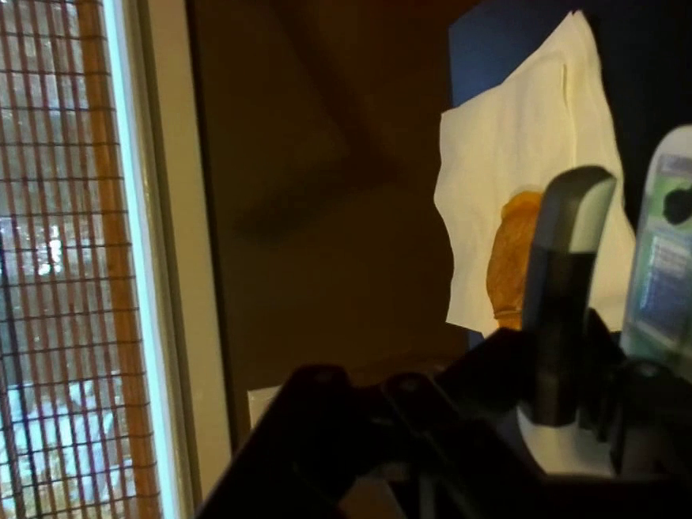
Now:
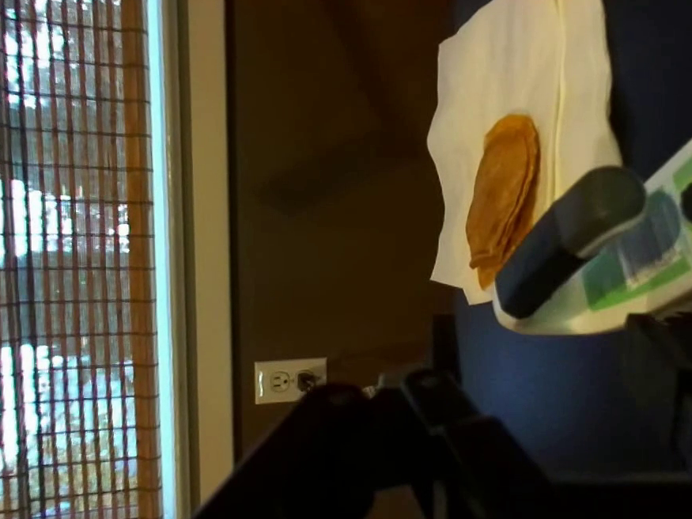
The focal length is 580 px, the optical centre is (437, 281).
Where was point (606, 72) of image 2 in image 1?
[618, 170]
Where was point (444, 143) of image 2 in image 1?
[454, 203]
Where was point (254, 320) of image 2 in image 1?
[243, 350]
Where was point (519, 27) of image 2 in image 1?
[529, 117]
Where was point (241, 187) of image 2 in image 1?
[221, 222]
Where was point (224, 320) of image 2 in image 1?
[214, 353]
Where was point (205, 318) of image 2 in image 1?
[196, 353]
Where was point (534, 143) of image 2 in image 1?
hidden
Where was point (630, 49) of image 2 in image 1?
[640, 156]
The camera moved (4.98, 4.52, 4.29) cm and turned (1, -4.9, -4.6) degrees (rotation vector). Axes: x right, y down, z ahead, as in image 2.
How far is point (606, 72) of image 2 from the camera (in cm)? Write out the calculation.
In image 1: (618, 170)
Lens distortion: small
Corrected for the turn = (618, 170) rotated by (-1, 4.9, 4.6) degrees = (682, 194)
Shift in y = 194 - 72 = 122 px
Pixels from centre = 194 - 281 = -87 px
Depth = (focal length * move down - pixels from centre * move ahead) / shift = (580 * 4.52 - (-87) * 4.29) / 122 = (2621.6 - (-373.23)) / 122 = 2994.83 / 122 = 24.5 cm
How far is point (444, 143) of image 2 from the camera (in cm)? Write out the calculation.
In image 1: (454, 203)
Lens distortion: small
Corrected for the turn = (454, 203) rotated by (-1, 4.9, 4.6) degrees = (510, 216)
Shift in y = 216 - 143 = 73 px
Pixels from centre = 216 - 281 = -65 px
Depth = (focal length * move down - pixels from centre * move ahead) / shift = (580 * 4.52 - (-65) * 4.29) / 73 = (2621.6 - (-278.85)) / 73 = 2900.45 / 73 = 39.7 cm
